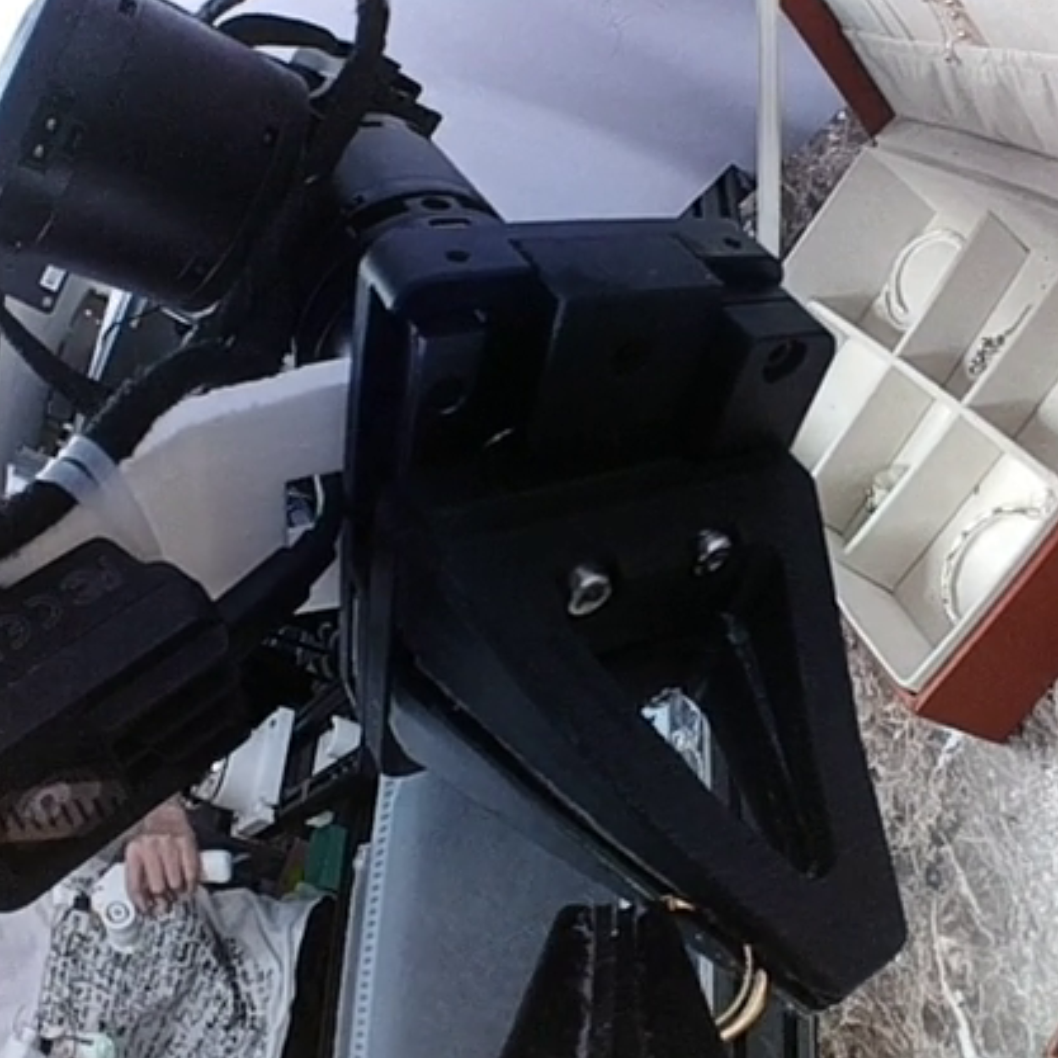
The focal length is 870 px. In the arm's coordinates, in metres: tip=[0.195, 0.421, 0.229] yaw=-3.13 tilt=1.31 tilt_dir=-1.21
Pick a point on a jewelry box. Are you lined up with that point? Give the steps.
Jewelry box: at (1054, 366)
Going straight down, the gripper lands at: (728, 951)
Gap right in the picture ≈ 0.027 m
Gap up in the picture ≈ 0.221 m
Picture right, in the arm's axes = (cos(yaw), sin(yaw)) = (cos(-3.13), sin(-3.13)) = (-1.000, -0.012)
Picture up, in the arm's axes = (-sin(yaw), cos(yaw)) = (0.012, -1.000)
Move = gap right × picture right + gap up × picture up = 0.027 × (-1.000, -0.012) + 0.221 × (0.012, -1.000) = (-0.024, -0.221) m
Target = tip + move = (0.195, 0.421) + (-0.024, -0.221) = (0.171, 0.200) m
Distance to move = √((-0.024)² + (-0.221)²) = 0.222 m
Lined up (within 0.02 m)? 0.222 ≥ 0.02, so no
